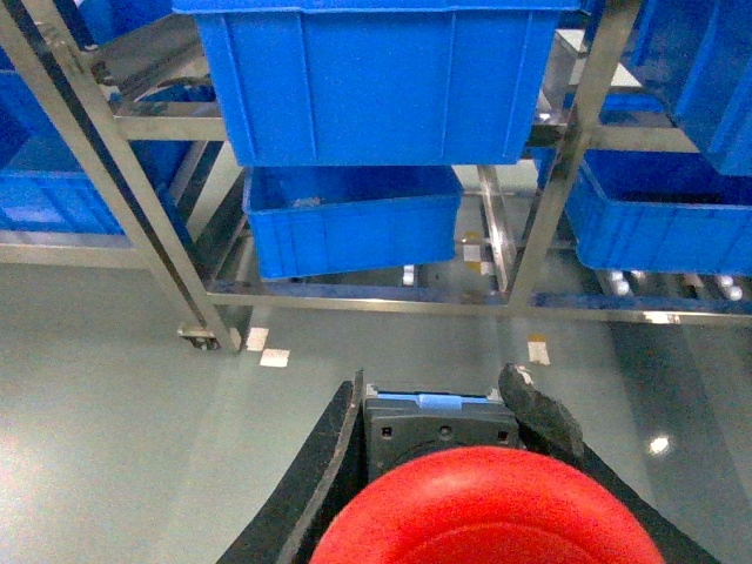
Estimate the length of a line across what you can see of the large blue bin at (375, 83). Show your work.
Real size ≈ 32.2 cm
Opposite edges: (214, 83), (541, 83)
Apparent size = 541 − 214 = 327 px
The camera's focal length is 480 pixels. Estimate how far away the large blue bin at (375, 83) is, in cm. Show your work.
Distance = focal length × real size / apparent size = 480 × 32.2 / 327 = 47.3 cm
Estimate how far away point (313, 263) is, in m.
0.995
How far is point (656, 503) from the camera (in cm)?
97.4
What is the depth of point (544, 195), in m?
0.745
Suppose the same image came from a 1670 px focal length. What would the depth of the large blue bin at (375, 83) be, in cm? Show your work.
Distance = focal length × real size / apparent size = 1670 × 32.2 / 327 = 164.4 cm
